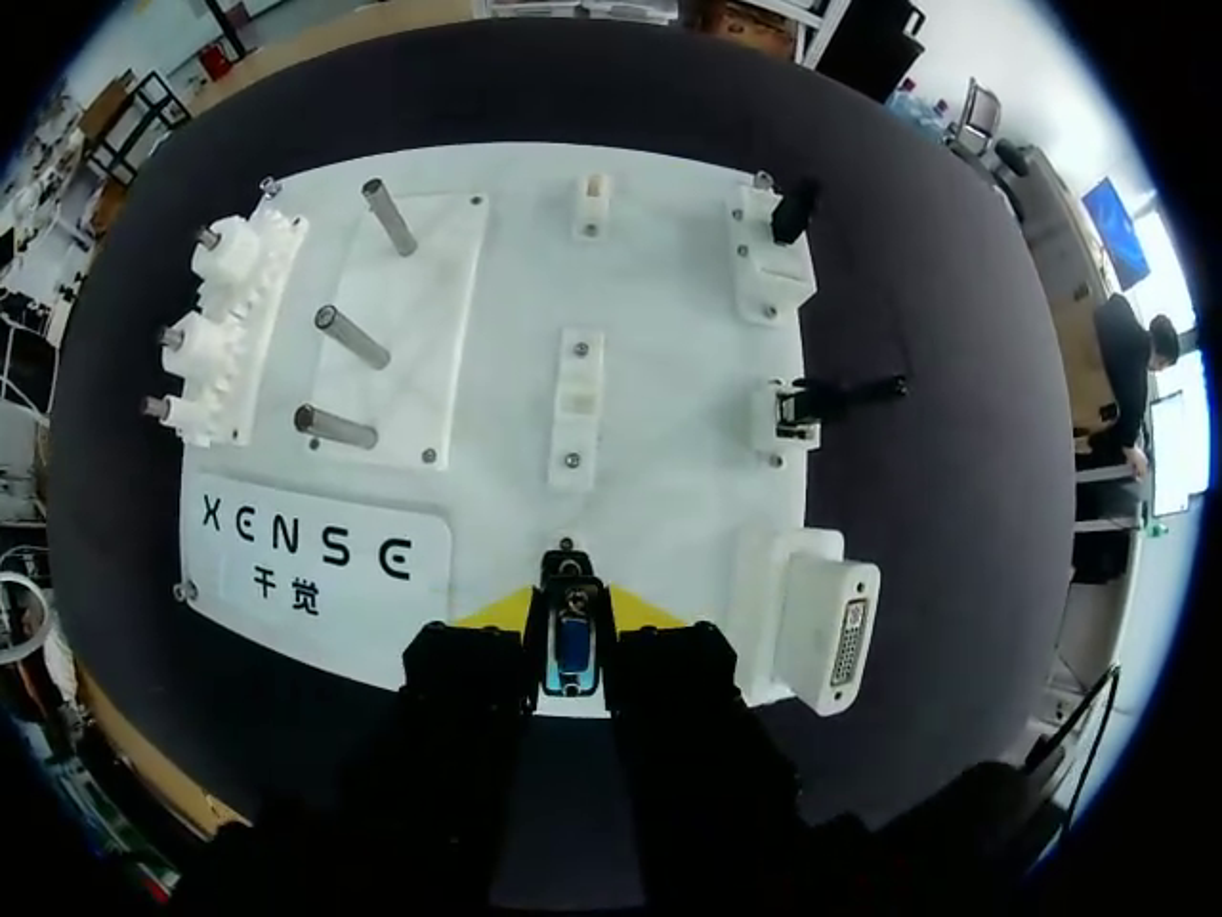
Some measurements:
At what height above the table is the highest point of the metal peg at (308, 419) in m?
It reaches 0.056m.
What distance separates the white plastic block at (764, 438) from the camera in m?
Approximately 0.138m.
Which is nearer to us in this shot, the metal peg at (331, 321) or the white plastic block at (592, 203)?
The metal peg sits closer.
